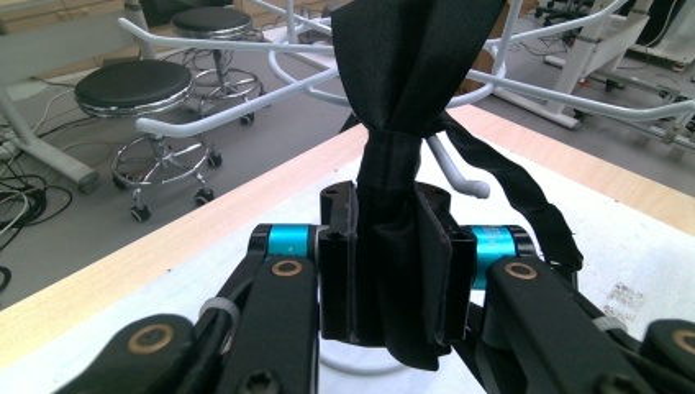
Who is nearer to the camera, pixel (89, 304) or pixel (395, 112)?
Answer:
Pixel (395, 112).
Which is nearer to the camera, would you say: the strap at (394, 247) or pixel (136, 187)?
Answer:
The strap at (394, 247).
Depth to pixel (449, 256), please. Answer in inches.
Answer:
3.0 inches.
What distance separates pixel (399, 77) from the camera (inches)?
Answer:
3.5 inches.
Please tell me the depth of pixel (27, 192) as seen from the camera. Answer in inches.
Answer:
50.3 inches.
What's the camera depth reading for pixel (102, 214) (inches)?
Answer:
48.4 inches.
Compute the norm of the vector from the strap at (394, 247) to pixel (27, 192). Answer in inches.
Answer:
65.7 inches.
